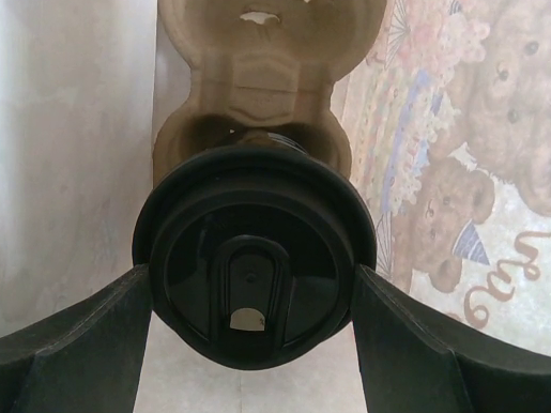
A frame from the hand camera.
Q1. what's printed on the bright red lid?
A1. the lid is black, not red

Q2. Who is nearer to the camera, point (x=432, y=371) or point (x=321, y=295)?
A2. point (x=432, y=371)

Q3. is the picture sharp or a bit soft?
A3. it's a bit soft and grainy, but the main things are still easy to make out.

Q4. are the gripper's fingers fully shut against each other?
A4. no, they're apart, with a round black lid between them.

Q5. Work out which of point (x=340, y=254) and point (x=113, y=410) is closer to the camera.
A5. point (x=113, y=410)

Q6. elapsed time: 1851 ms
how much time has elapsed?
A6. 1851 ms have elapsed.

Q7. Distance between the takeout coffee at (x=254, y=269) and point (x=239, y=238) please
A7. about 0.5 inches

